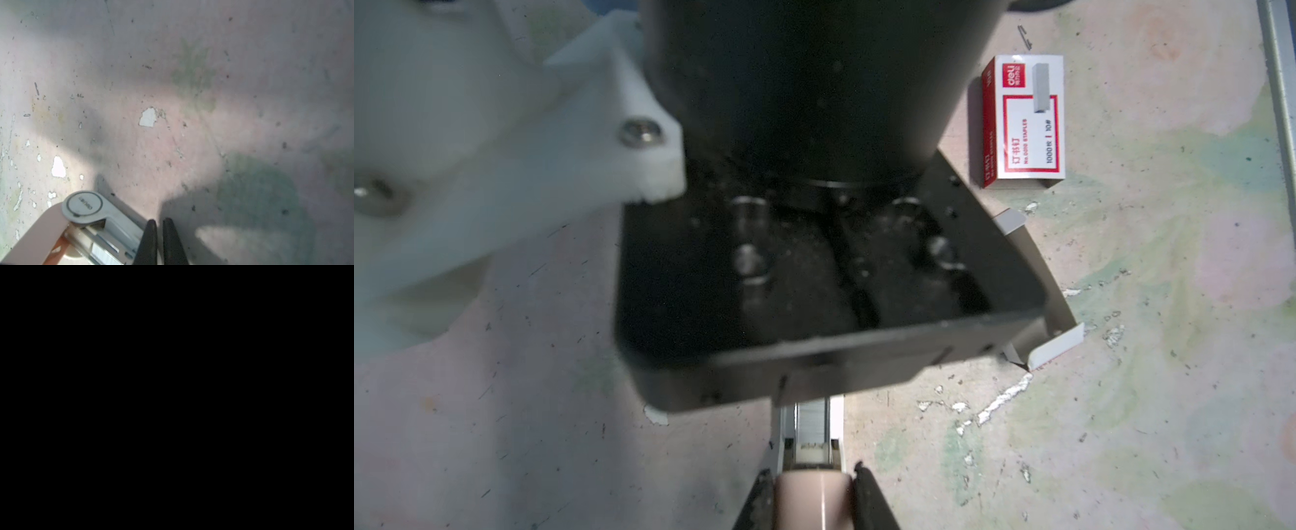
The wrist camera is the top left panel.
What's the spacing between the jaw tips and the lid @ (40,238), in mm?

55

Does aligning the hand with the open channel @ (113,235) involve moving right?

no

